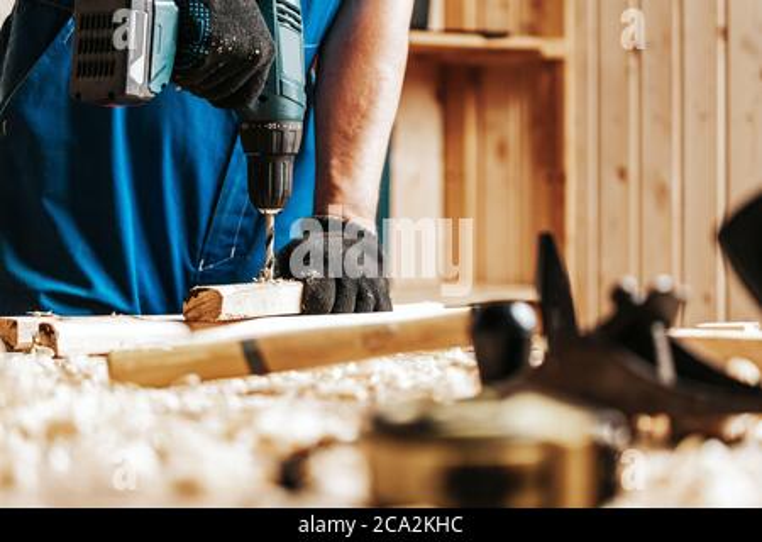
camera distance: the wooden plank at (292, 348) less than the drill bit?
yes
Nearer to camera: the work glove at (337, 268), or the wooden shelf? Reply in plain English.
When the work glove at (337, 268) and the wooden shelf are compared by distance to the camera, the closer is the work glove.
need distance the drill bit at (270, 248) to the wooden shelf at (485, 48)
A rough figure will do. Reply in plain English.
Taking depth into account, the drill bit at (270, 248) and the wooden shelf at (485, 48) are 1.5 meters apart.
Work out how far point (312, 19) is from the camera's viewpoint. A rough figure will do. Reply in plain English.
The distance between the camera and point (312, 19) comes out to 2.2 meters.
